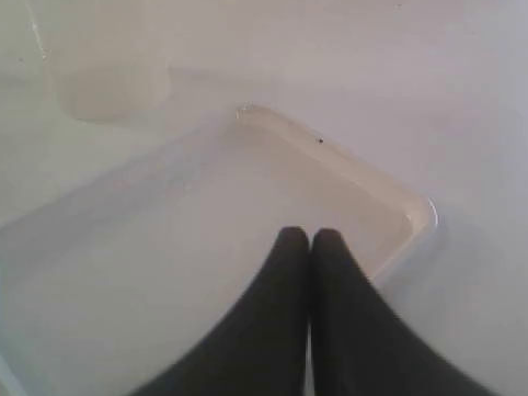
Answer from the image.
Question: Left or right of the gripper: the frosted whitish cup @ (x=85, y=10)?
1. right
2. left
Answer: 2

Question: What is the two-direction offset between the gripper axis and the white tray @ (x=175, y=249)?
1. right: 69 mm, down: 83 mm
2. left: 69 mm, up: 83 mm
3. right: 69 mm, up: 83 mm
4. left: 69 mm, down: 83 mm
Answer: 4

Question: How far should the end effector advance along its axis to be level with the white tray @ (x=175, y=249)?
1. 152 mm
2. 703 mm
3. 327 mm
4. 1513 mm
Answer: 1

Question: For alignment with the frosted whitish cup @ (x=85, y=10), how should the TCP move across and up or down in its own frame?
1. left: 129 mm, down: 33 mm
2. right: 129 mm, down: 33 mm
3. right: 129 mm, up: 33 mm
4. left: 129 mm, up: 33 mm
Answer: 4

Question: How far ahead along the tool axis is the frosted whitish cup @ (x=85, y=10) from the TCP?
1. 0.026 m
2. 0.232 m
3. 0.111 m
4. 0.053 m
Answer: 2

